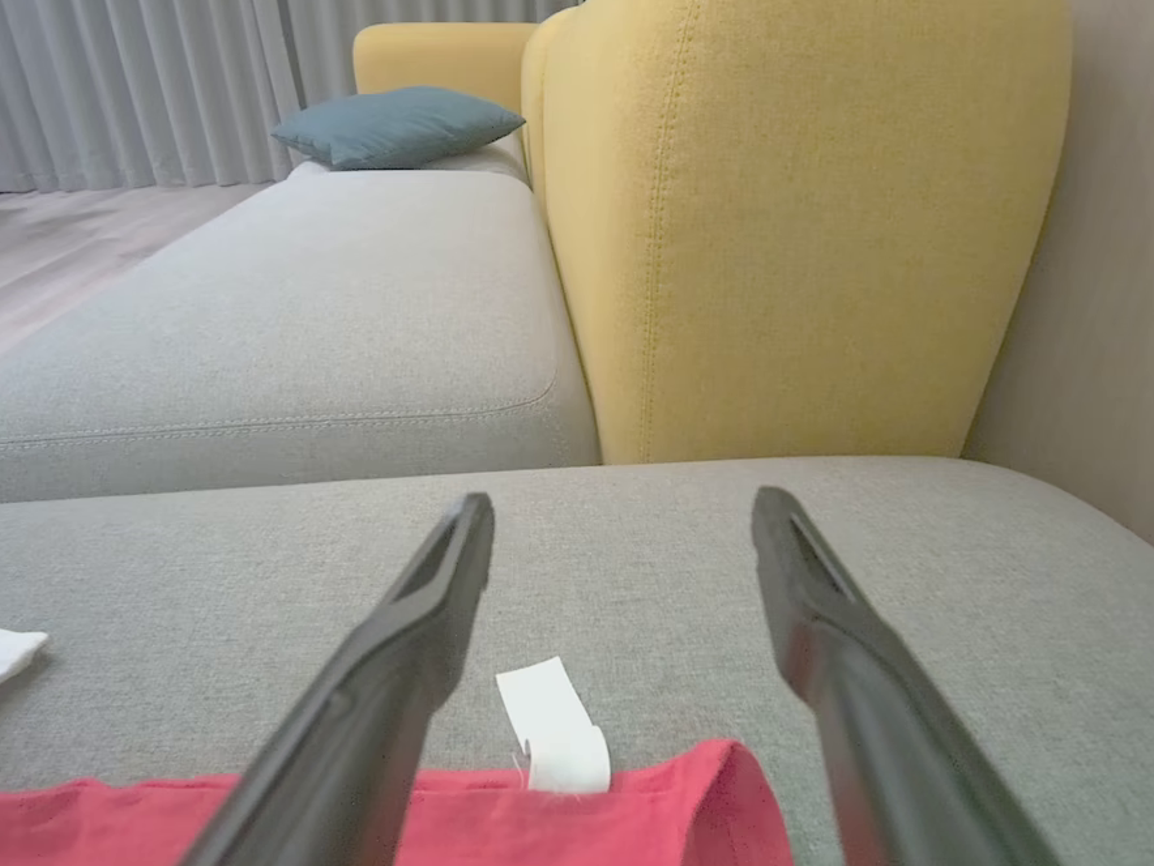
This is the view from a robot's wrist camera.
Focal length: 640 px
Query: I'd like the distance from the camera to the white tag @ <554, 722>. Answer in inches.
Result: I'd say 8.7 in.
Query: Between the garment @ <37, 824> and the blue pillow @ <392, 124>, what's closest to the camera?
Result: The garment is in front.
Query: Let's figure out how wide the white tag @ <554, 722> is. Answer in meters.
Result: 0.026 m wide.
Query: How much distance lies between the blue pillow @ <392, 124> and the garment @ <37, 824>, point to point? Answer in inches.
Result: ~61.1 in
